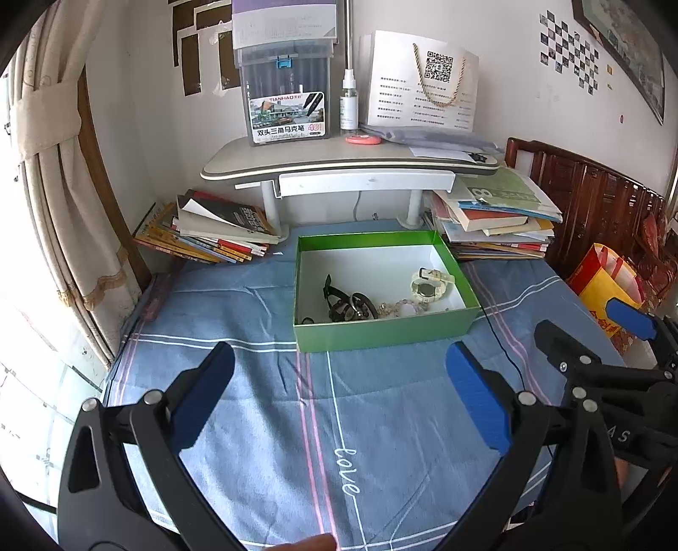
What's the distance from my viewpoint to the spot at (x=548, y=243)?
48.5 cm
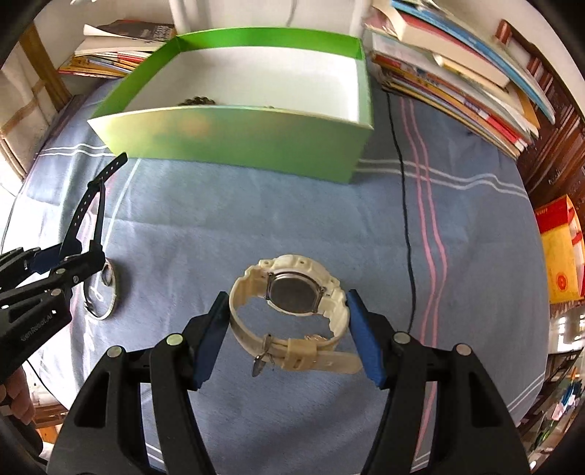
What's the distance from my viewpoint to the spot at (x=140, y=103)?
20.7 cm
